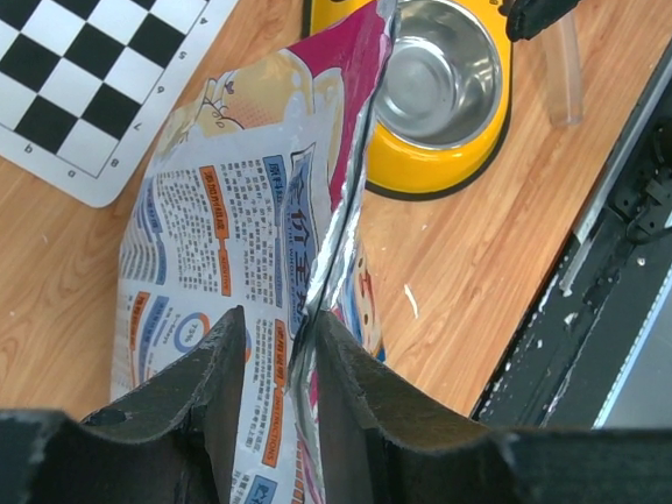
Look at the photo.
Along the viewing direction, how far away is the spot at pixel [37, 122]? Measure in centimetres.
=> The depth is 38.3 centimetres.
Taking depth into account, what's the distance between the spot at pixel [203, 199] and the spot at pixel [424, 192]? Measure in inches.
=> 10.7 inches or so.
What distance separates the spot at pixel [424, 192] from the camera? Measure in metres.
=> About 0.487 metres from the camera.
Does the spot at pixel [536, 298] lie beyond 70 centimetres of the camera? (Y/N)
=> N
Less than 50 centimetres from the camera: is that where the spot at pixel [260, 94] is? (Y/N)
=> Y
